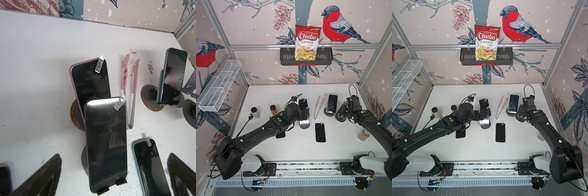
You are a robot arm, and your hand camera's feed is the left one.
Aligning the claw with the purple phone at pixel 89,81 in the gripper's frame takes 4.0 cm left and 2.0 cm up.
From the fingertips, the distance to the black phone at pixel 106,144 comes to 9.3 cm.
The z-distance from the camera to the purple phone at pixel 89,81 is 19.8 cm.
